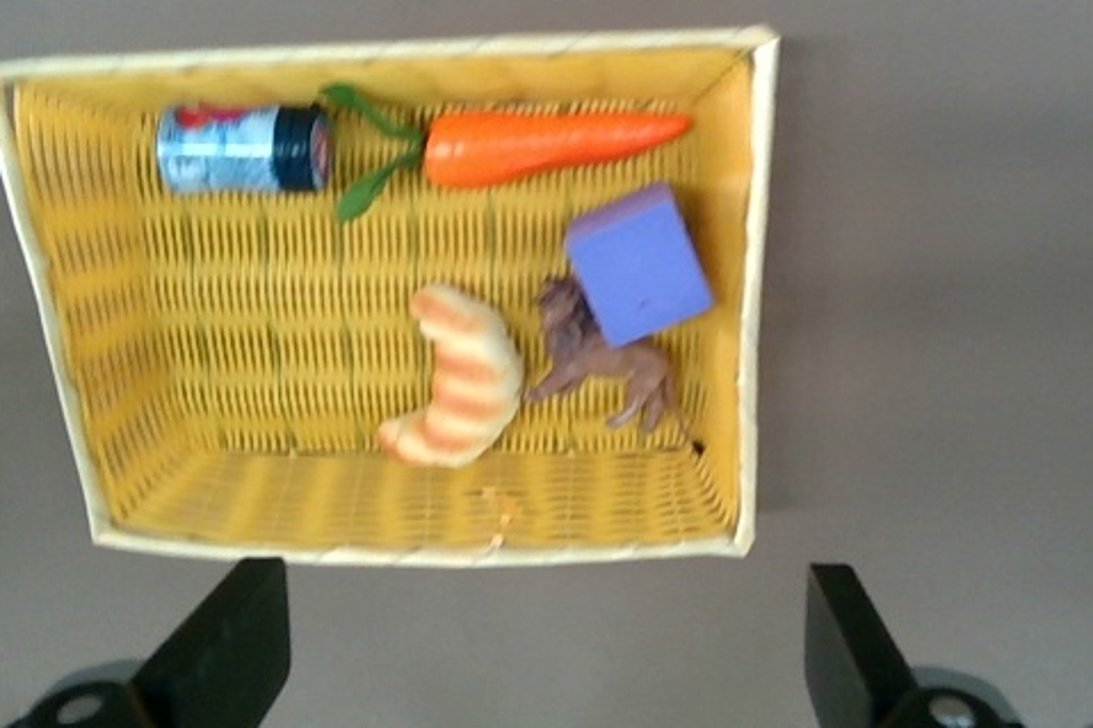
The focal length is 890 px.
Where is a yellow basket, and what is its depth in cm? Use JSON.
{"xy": [236, 343], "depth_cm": 53.9}
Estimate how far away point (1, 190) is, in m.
0.52
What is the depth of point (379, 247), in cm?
52.0
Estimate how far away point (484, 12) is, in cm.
48.1
